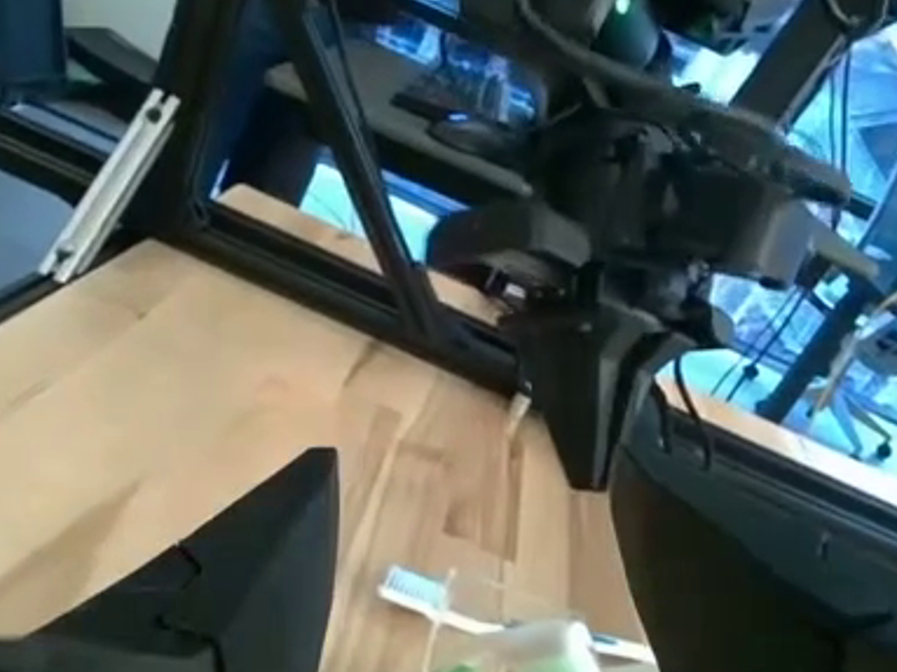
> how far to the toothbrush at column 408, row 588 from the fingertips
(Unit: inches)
10.9 in.
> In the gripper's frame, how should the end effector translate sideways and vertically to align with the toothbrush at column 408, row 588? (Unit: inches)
Left by 0.6 in; down by 7.3 in.
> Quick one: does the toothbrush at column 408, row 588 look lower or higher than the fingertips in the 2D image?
Lower.
